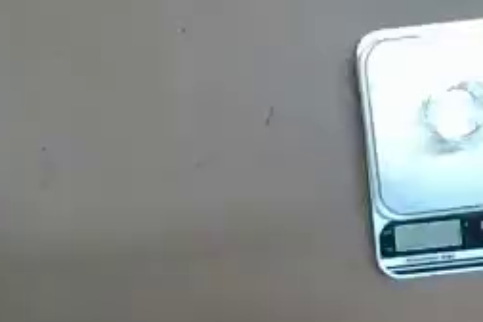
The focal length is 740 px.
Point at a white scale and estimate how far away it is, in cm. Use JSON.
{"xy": [453, 94], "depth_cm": 58.3}
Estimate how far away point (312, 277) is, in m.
0.637
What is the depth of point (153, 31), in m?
0.605
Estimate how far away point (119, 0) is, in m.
0.601
